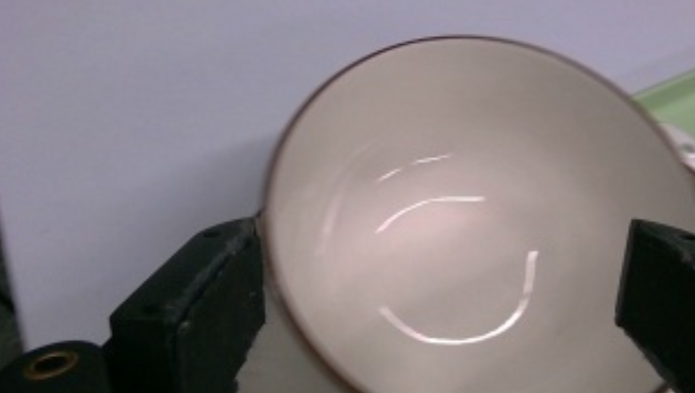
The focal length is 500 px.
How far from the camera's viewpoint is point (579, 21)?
0.256 m

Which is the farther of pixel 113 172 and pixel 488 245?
pixel 113 172

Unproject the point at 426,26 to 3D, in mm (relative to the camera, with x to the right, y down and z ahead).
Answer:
(40, -86, 250)

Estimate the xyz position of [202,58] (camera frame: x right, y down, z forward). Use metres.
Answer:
(-0.065, -0.063, 0.234)

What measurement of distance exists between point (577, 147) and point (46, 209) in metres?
0.192

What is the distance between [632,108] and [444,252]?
0.260ft

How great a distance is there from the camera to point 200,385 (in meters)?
0.072

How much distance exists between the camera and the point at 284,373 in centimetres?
16.1

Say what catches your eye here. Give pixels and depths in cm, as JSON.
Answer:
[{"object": "bowl", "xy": [485, 275], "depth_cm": 17.9}]

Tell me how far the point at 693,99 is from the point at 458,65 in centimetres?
16.1

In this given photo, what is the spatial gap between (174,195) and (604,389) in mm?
164

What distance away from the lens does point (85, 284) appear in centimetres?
18.4

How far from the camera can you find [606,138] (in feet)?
0.467

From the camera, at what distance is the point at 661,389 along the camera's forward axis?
0.319ft

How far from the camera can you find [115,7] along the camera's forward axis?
0.808ft

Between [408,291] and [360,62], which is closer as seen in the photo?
[360,62]

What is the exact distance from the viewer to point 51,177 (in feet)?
0.668
